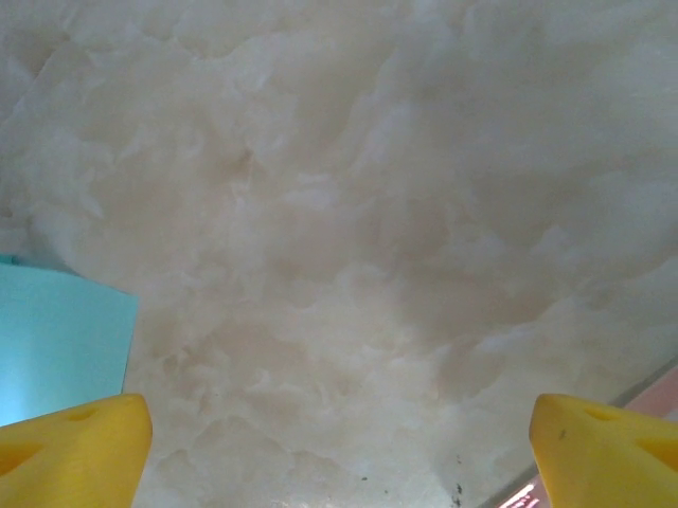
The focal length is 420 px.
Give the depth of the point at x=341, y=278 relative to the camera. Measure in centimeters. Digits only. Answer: 15.0
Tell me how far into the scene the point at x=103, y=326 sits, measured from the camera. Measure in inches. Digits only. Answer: 7.7
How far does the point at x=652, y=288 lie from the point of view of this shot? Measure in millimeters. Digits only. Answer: 115
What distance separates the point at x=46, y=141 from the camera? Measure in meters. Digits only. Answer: 0.213
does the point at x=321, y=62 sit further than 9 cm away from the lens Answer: Yep
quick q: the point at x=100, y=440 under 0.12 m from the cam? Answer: Yep
